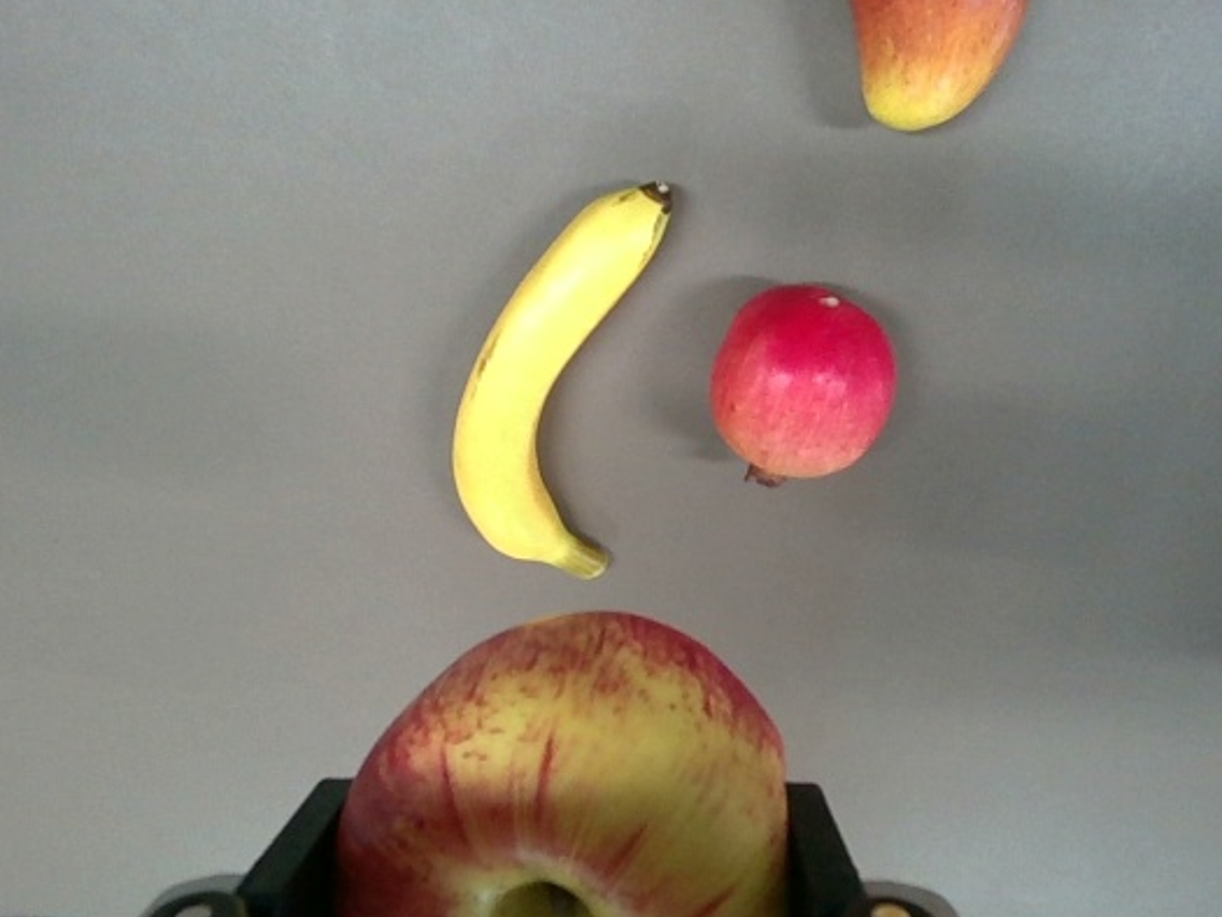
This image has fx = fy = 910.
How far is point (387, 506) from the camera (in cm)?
46.2
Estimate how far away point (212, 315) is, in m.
0.422
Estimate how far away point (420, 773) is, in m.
0.125
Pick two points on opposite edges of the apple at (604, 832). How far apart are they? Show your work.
Real size ≈ 6.6 cm
Opposite edges: (338, 832), (785, 832)
Apparent size = 785 − 338 = 447 px
